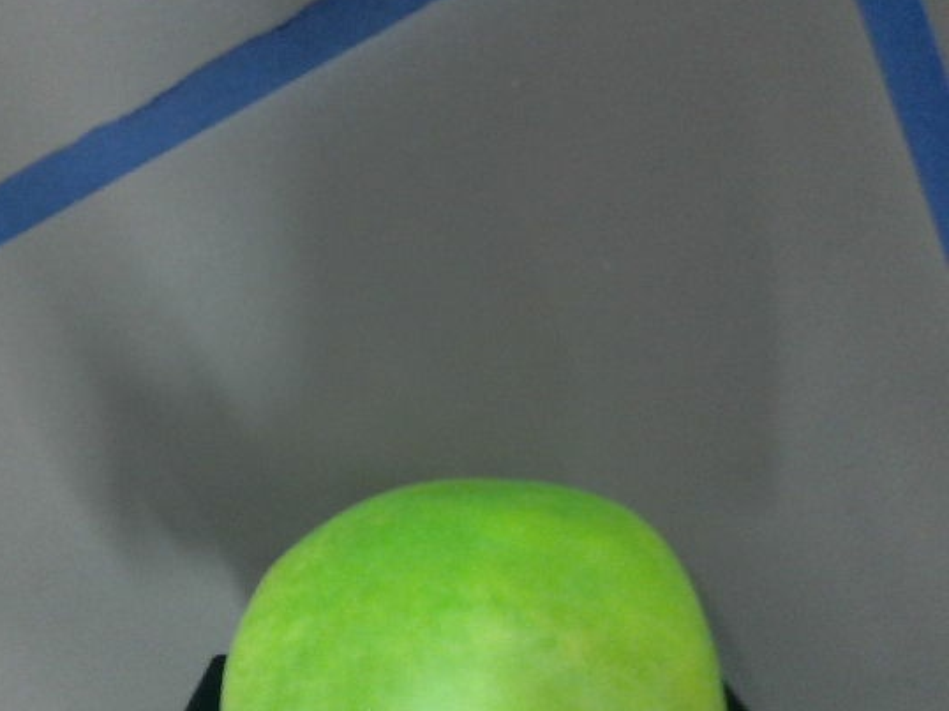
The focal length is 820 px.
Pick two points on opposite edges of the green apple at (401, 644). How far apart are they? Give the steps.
Actual size ≈ 7.6 cm
Opposite edges: (233, 644), (713, 644)
Apparent size = 713 − 233 = 480 px
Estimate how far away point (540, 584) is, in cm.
12.0
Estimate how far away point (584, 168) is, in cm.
14.7
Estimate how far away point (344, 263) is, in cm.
15.3
